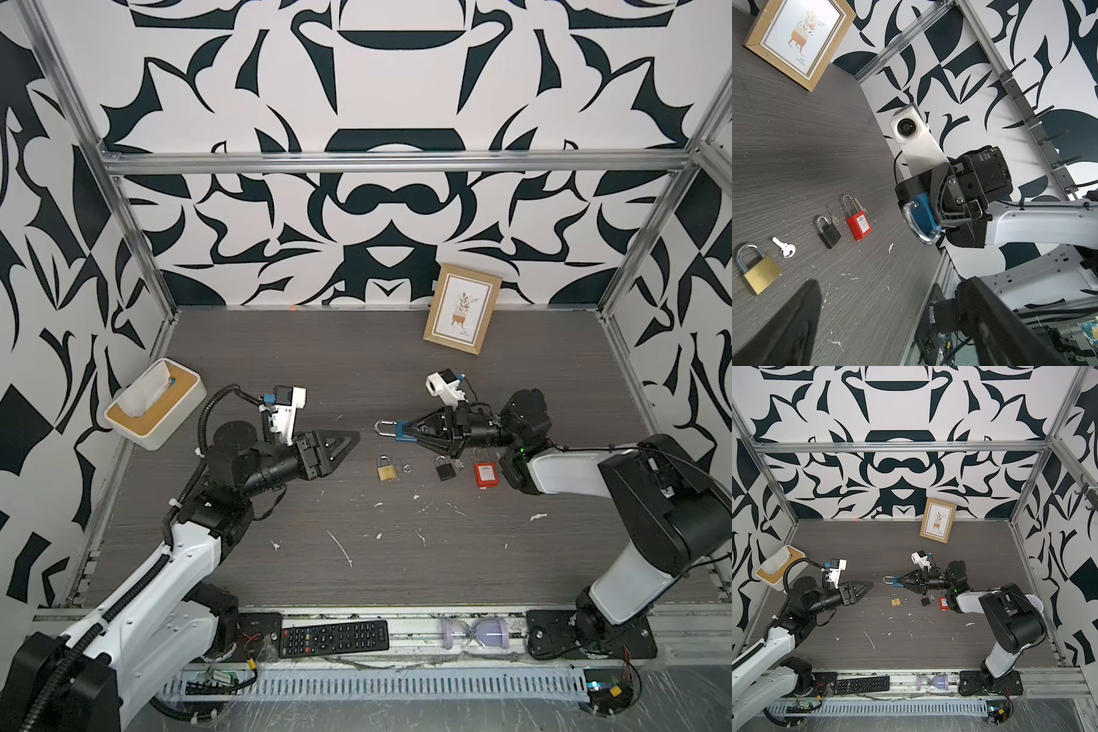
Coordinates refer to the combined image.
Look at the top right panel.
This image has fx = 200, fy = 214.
Q1. how much further does the gripper need to advance to be level with the black padlock seen at (x=829, y=233)
Options: 206mm | 402mm | 786mm | 105mm
A1. 206mm

Q2. Would the gripper still be short of the brass padlock seen at (x=758, y=271) after advancing 80mm in the direction it points?
Options: No | Yes
A2. Yes

Q3. If we only count the gripper's forward direction, how far is the silver key seen at (x=783, y=248) from the fingertips?
Options: 458mm | 147mm | 260mm
A3. 147mm

